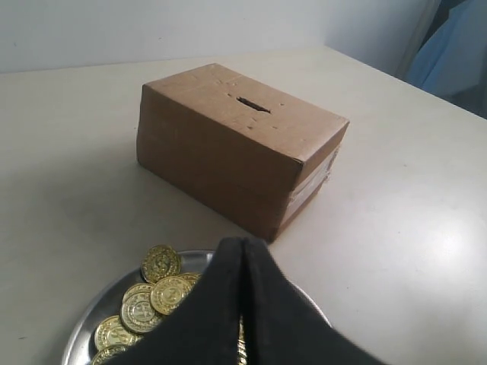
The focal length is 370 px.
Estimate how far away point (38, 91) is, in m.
0.554
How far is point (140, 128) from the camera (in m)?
0.422
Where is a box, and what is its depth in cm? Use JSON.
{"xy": [249, 148], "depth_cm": 34.9}
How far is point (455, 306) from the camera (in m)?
0.368
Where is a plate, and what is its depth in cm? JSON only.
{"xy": [80, 350], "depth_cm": 25.8}
